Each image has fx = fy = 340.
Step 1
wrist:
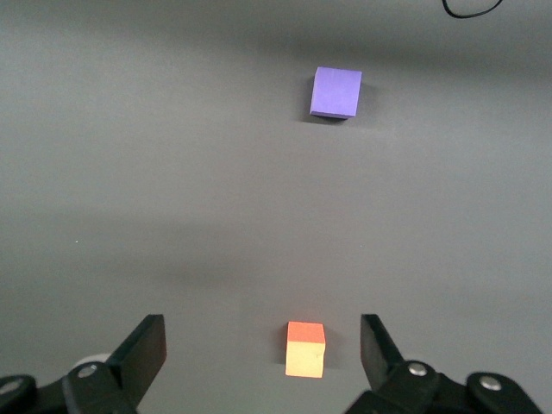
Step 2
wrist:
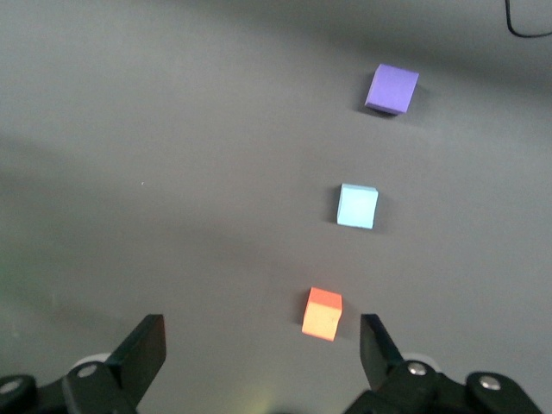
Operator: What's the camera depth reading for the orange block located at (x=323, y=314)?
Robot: Measured from the camera, the orange block located at (x=323, y=314) is 604 millimeters away.
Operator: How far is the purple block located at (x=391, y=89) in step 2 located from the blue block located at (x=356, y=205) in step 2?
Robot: The distance from the purple block located at (x=391, y=89) in step 2 to the blue block located at (x=356, y=205) in step 2 is 193 millimeters.
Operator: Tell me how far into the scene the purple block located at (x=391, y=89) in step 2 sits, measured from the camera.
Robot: The range from the camera to the purple block located at (x=391, y=89) in step 2 is 522 millimeters.
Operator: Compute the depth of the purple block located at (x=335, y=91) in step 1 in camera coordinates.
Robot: The camera's distance to the purple block located at (x=335, y=91) in step 1 comes out to 465 millimeters.
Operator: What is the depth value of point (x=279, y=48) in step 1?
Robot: From where the picture was taken, point (x=279, y=48) in step 1 is about 511 millimeters away.
